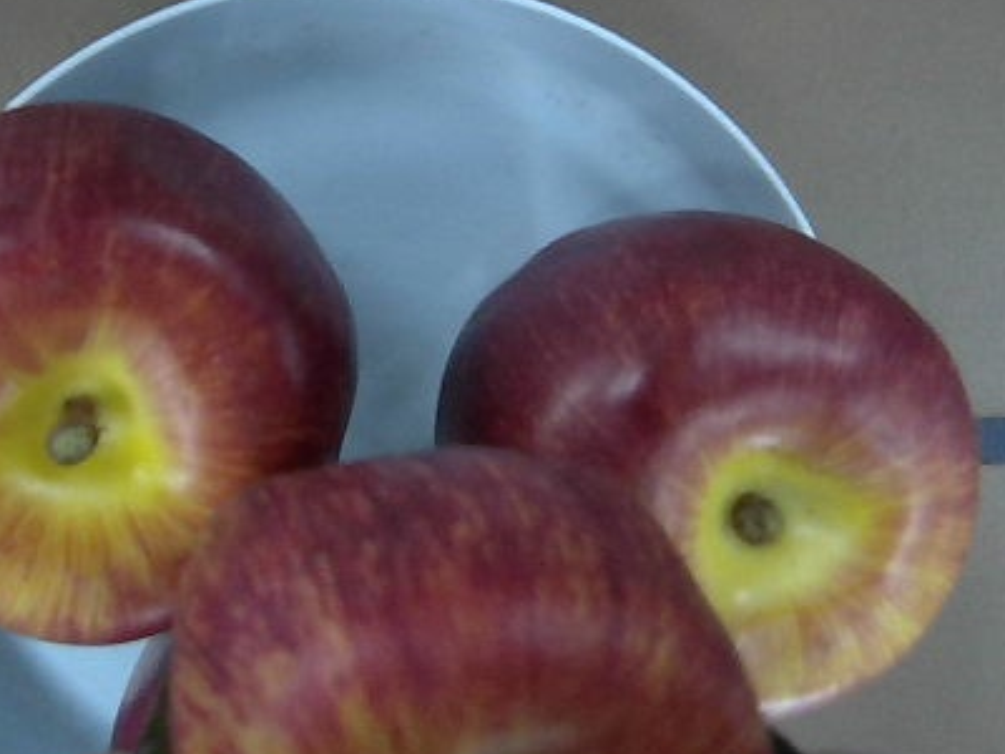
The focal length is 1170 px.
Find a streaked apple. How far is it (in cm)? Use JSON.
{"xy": [717, 363], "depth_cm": 16.0}
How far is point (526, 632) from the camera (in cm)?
11.1
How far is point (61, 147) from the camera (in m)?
0.158
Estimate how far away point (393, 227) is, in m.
0.216
